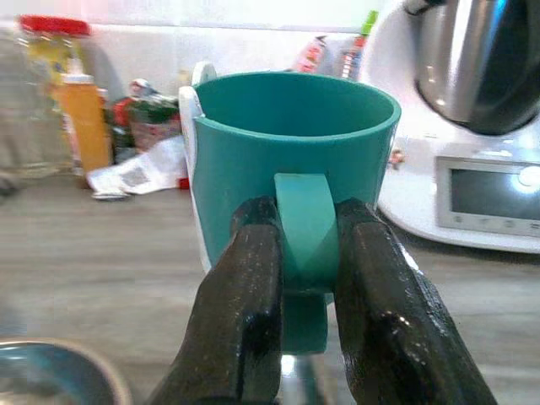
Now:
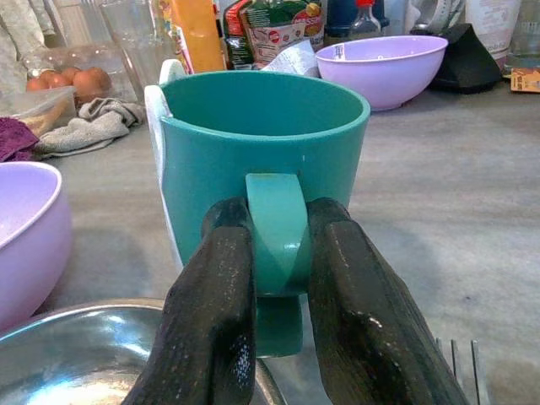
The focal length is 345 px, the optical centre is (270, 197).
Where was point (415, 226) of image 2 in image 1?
hidden
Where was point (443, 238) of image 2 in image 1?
hidden
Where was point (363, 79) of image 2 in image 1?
hidden
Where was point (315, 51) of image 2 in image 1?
hidden
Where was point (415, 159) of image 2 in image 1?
hidden
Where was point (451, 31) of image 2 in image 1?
hidden
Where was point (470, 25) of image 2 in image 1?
hidden
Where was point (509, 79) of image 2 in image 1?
hidden
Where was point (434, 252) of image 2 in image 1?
hidden
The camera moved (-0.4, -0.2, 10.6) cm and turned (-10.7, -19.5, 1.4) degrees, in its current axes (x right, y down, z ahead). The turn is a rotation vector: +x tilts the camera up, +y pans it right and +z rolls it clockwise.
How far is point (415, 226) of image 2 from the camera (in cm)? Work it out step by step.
Match in image 1: hidden, so can't triangulate
Depth ≈ 21.3 cm
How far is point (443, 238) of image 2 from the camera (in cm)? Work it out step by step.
Match in image 1: hidden, so can't triangulate
Depth ≈ 20.0 cm
